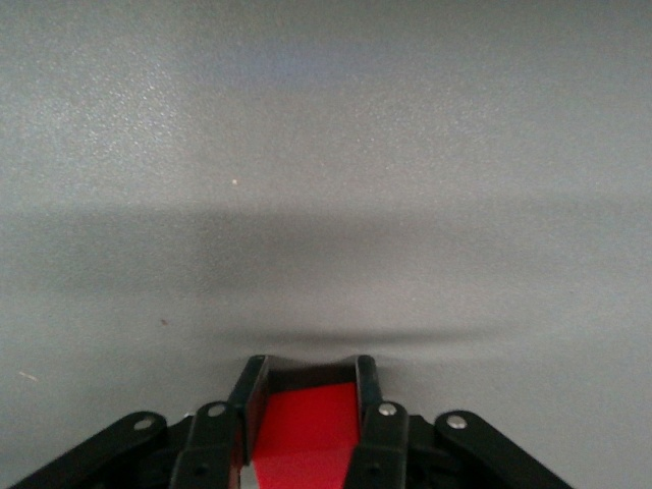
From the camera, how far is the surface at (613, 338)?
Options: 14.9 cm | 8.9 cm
14.9 cm
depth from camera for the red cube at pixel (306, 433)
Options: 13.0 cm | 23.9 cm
13.0 cm
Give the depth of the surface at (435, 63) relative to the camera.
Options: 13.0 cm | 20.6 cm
13.0 cm
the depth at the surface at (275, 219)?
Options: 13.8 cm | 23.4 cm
13.8 cm
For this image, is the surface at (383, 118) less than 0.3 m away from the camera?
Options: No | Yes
Yes
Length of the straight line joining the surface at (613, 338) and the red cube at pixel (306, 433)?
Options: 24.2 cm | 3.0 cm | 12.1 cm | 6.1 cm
12.1 cm
